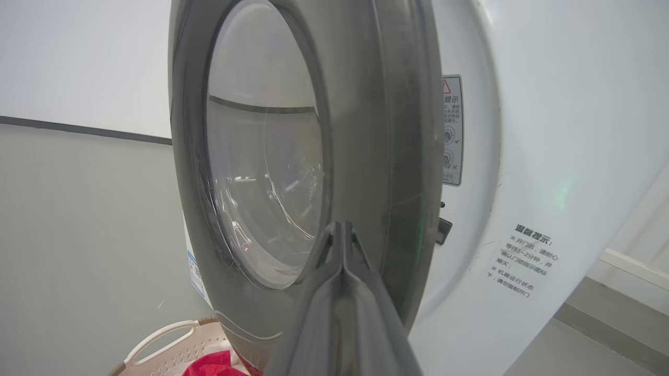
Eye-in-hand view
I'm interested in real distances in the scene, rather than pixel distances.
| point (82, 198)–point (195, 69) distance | 88.5 centimetres. |
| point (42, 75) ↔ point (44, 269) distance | 96.1 centimetres. |
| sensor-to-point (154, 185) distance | 100.1 centimetres. |
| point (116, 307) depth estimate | 55.0 centimetres. |
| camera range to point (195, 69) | 29.1 centimetres. |
